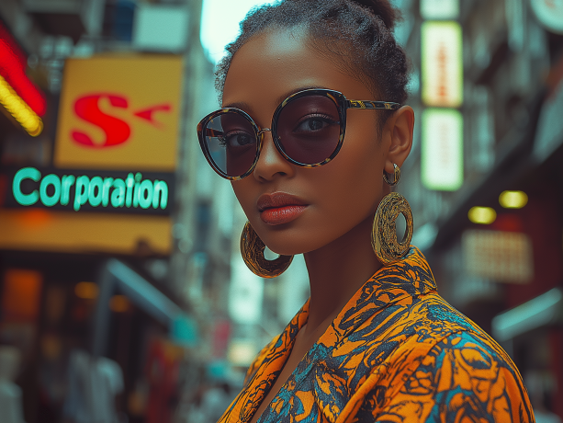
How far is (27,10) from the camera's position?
5742mm

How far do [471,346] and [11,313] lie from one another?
7944 mm

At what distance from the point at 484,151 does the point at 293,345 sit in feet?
48.0

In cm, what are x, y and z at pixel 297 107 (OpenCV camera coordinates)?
(3, -23, 129)

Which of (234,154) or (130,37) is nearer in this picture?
(234,154)

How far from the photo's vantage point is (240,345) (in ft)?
192

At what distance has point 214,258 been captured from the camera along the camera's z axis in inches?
1349

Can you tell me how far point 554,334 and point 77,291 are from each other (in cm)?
826

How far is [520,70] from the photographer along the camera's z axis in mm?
11883

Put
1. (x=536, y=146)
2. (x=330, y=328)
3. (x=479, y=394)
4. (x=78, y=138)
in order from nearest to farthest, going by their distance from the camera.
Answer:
(x=479, y=394), (x=330, y=328), (x=78, y=138), (x=536, y=146)

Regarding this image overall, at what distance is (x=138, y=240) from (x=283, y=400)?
13.0 ft

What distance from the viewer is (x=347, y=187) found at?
4.29 ft

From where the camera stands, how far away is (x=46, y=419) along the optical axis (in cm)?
895

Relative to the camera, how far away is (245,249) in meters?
1.60

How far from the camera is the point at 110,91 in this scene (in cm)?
488

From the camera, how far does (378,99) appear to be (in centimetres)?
142

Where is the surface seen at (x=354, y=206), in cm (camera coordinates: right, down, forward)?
(16, -1, 133)

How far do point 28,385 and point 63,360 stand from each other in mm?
2608

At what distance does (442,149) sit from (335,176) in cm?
1314

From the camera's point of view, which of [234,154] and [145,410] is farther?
[145,410]

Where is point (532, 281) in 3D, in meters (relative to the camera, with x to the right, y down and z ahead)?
(4.86, 1.36, 11.55)

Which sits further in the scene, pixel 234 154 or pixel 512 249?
pixel 512 249

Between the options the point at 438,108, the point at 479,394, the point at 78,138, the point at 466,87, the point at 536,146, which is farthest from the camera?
the point at 466,87
